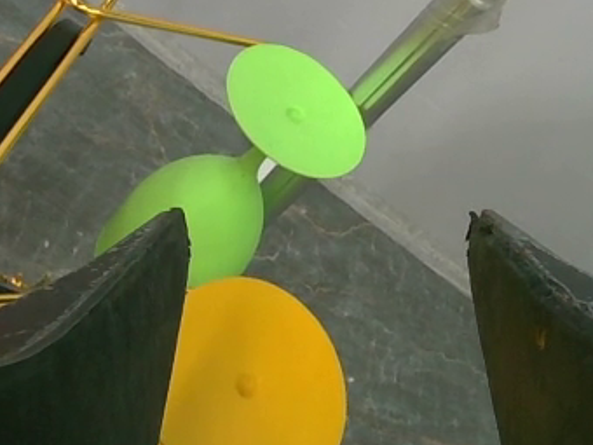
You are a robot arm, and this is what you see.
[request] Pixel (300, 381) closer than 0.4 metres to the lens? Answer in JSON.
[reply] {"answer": true}
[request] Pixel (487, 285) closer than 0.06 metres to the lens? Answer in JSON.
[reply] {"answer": false}
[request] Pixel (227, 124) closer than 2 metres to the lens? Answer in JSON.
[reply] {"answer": true}
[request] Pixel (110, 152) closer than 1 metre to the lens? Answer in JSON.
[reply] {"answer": true}
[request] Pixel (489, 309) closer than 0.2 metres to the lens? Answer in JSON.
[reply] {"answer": true}
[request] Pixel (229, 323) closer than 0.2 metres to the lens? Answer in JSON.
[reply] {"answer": false}
